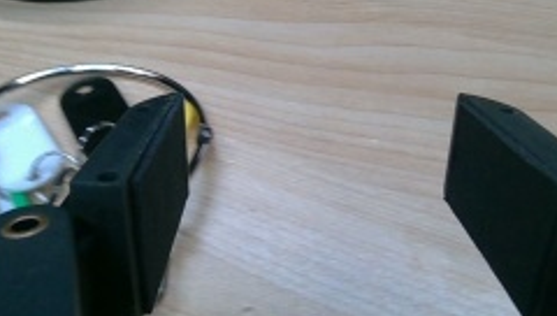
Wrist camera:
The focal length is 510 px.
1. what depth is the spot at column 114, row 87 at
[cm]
about 18.8 cm
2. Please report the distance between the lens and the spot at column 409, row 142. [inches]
about 6.9 in
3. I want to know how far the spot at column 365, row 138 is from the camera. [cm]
about 17.8 cm
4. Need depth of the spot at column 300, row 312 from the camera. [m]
about 0.142 m
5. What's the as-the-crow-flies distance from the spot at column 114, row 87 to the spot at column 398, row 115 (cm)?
about 10.6 cm
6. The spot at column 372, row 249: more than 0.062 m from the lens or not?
yes
